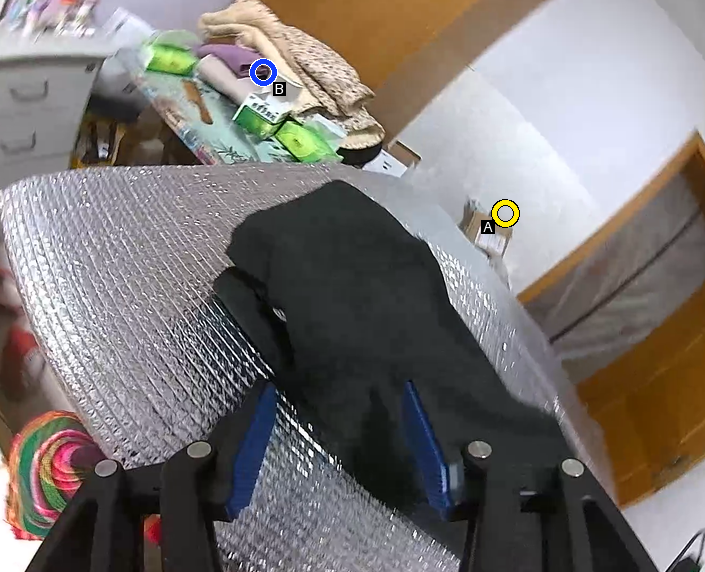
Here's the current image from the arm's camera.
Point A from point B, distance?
1179 millimetres
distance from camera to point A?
1367 millimetres
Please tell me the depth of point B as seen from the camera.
633 millimetres
